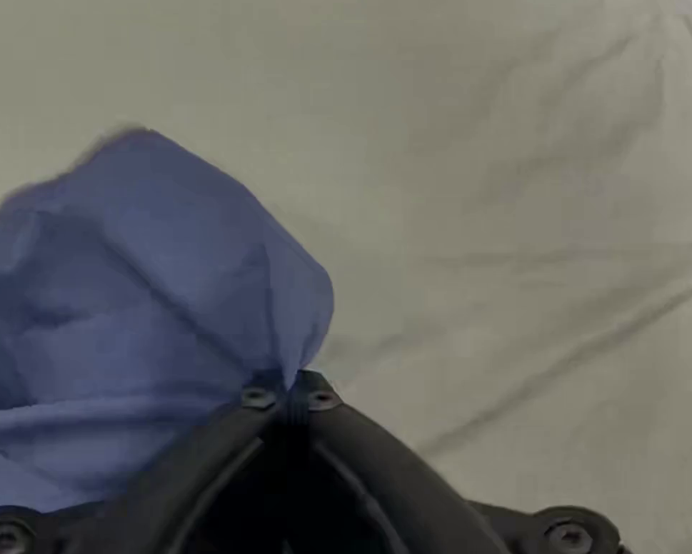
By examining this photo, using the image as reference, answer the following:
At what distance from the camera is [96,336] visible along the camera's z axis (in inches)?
4.46

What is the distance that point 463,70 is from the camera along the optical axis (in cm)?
22.1

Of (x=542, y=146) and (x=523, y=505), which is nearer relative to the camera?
(x=523, y=505)

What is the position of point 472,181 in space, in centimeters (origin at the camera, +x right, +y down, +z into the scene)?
(6.2, -4.4, 18.8)

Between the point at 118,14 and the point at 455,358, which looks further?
the point at 118,14

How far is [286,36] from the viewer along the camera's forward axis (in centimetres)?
22.3

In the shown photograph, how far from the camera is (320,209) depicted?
17.5 cm

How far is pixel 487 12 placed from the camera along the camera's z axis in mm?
254

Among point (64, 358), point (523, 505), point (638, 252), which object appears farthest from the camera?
point (638, 252)

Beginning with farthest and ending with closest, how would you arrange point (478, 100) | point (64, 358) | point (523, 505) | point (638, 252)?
point (478, 100)
point (638, 252)
point (523, 505)
point (64, 358)

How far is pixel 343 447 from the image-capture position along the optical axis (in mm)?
84

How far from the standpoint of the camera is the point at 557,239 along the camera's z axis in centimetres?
18.1

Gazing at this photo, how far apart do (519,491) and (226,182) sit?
0.529 ft

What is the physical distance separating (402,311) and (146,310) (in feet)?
0.31

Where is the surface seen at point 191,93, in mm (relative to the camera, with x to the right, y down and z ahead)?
(-86, -101, 198)

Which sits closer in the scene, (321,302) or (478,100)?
(321,302)

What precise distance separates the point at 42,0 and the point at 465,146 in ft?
1.30

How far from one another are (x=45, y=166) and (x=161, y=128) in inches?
2.75

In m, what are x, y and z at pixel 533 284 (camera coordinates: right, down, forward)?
(0.083, 0.006, 0.171)

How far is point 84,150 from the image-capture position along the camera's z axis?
0.18 m

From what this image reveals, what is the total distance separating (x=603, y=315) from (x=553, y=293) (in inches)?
1.17

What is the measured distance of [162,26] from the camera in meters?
0.22

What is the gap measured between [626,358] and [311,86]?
21.3 centimetres
